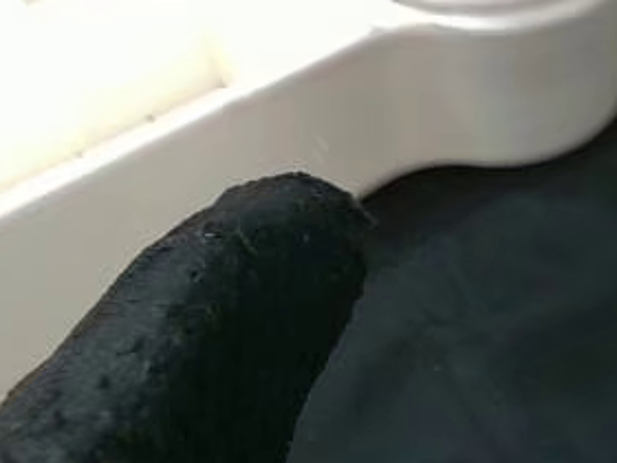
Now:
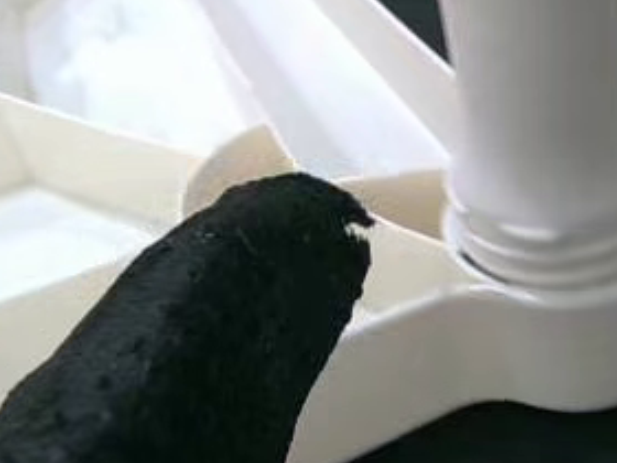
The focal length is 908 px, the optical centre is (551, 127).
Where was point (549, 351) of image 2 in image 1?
[493, 88]
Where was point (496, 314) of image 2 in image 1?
[432, 49]
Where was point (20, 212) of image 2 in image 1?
out of view
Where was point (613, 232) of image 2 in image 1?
out of view
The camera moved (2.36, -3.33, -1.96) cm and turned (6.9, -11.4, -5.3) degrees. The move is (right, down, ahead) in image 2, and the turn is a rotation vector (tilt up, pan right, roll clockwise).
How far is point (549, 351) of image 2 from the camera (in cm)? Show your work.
Same point in image 1: (493, 88)
Lens distortion: small
Without the rotation = (493, 88) rotated by (-6.9, 11.4, 5.3) degrees = (673, 201)
Shift in y = 201 - 351 = -150 px
Pixels from centre = 201 - 127 = 74 px
Depth = (focal length · move down - pixels from centre · move ahead) / shift = (908 · (-3.33) - 74 · (-1.96)) / (-150) = (-3023.64 - (-145.04)) / (-150) = -2878.6 / (-150) = 19.2 cm
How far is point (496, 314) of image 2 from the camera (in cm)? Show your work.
Same point in image 1: (432, 49)
Lens distortion: small
Without the rotation = (432, 49) rotated by (-6.9, 11.4, 5.3) degrees = (616, 157)
Shift in y = 157 - 314 = -157 px
Pixels from centre = 157 - 127 = 30 px
Depth = (focal length · move down - pixels from centre · move ahead) / shift = (908 · (-3.33) - 30 · (-1.96)) / (-157) = (-3023.64 - (-58.8)) / (-157) = -2964.84 / (-157) = 18.9 cm
